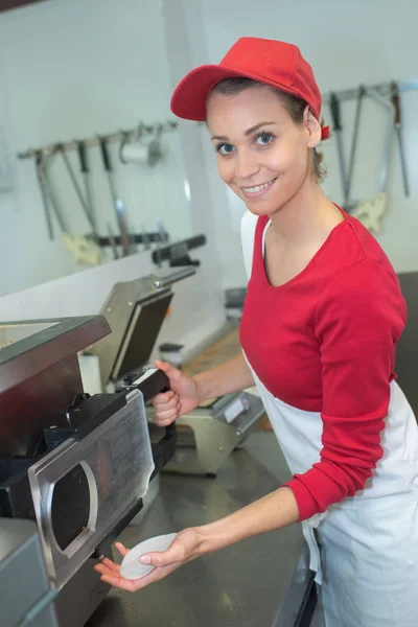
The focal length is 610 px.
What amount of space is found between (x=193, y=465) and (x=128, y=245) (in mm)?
904

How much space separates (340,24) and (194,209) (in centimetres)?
78

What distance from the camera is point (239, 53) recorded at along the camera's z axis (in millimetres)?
733

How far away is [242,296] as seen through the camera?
2295 mm

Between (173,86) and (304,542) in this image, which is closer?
(304,542)

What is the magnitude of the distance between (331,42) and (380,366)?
168cm

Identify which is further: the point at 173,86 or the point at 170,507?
the point at 173,86

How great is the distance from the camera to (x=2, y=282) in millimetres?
1423

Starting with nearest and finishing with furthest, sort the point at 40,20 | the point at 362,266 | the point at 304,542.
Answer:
the point at 362,266, the point at 304,542, the point at 40,20

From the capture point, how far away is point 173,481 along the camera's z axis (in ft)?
3.88

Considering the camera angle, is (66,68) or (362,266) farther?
(66,68)

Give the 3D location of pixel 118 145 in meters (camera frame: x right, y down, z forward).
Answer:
(-0.29, -0.54, 1.96)

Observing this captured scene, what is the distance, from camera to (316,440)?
0.90 metres

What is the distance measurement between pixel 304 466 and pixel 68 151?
1.31 metres

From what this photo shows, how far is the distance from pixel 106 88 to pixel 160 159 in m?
0.28

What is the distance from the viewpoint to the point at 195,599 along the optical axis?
852mm

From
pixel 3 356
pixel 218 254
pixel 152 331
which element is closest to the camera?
pixel 3 356

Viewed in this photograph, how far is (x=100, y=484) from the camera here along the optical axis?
0.68 metres

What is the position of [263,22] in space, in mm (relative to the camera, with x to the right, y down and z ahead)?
(191, -1014, 2127)

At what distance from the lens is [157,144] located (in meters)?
2.01

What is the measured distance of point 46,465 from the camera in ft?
1.87

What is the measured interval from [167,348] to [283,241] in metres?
0.86

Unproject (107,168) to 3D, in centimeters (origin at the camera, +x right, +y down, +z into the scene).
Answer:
(-32, -46, 193)
